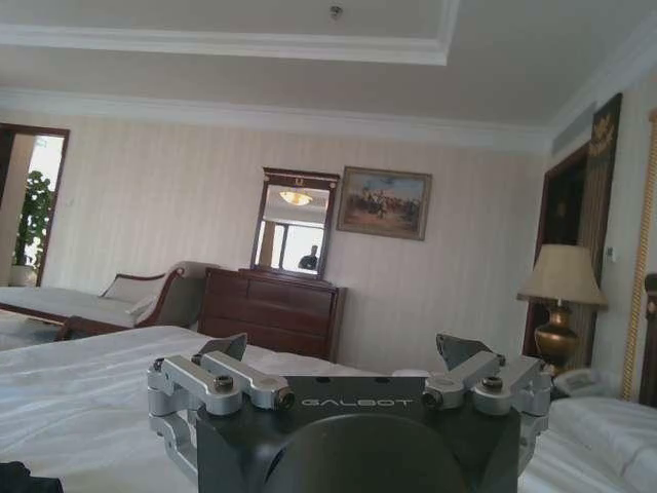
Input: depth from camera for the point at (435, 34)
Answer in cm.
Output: 253.9 cm.
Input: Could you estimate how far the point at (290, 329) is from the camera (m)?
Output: 3.182 m.
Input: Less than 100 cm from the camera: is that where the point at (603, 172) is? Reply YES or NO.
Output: NO.
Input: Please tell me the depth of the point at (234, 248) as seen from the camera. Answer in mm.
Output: 3815 mm.
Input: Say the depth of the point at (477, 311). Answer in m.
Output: 3.382 m.
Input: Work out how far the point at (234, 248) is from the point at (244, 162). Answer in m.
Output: 0.827 m.
